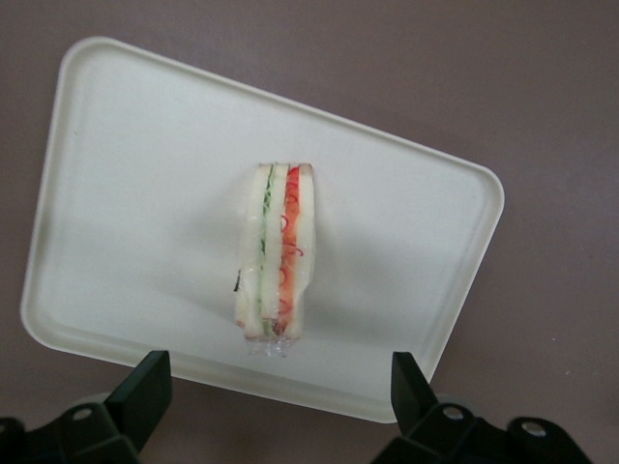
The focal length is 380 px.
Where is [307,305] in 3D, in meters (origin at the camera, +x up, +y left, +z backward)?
(-0.064, 0.005, -0.351)

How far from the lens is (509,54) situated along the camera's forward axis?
0.316 meters

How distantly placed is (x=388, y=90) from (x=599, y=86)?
7.42 inches

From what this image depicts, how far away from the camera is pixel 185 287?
13.33 inches

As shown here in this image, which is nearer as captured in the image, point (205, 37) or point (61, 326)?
point (205, 37)

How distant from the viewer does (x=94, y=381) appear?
35.3cm

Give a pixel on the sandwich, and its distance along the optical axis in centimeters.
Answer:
[278, 255], 26.4 centimeters

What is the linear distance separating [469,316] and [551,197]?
0.445ft

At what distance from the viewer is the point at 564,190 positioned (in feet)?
1.140

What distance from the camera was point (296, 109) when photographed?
0.312m

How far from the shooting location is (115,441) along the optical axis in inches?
3.43

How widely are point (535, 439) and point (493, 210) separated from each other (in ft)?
0.944

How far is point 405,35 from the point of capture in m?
0.306

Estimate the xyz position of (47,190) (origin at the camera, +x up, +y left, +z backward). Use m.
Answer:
(0.039, 0.220, -0.311)

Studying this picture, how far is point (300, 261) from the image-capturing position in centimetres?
26.7

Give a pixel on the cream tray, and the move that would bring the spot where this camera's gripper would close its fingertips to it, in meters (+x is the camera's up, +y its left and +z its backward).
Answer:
(136, 185), offset (0.096, 0.136, -0.152)

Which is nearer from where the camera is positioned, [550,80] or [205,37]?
[205,37]

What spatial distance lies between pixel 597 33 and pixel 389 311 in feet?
0.982

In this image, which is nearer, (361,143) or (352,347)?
(361,143)
